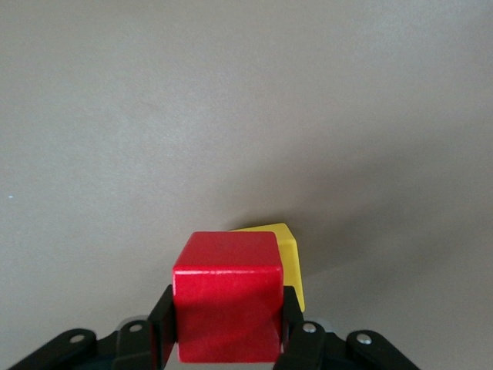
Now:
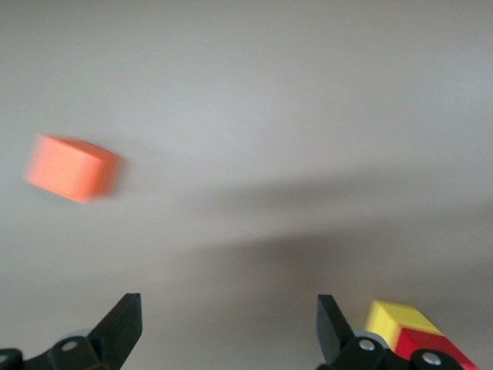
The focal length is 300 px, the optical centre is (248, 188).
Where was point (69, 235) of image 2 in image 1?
out of view
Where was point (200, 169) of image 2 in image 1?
out of view
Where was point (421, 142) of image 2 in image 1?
out of view
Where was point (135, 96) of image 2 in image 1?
out of view
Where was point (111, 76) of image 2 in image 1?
out of view
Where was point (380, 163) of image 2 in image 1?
[140, 35]
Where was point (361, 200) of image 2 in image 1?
[138, 99]
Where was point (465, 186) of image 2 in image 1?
[277, 22]
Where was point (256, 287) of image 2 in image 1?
[54, 275]
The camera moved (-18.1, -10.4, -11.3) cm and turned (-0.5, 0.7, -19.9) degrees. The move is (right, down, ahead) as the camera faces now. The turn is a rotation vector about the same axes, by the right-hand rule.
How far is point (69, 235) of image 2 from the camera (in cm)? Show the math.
In image 1: out of view, so can't triangulate
Depth ≈ 34.5 cm
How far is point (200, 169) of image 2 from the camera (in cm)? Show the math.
In image 1: out of view, so can't triangulate
Depth ≈ 33.1 cm
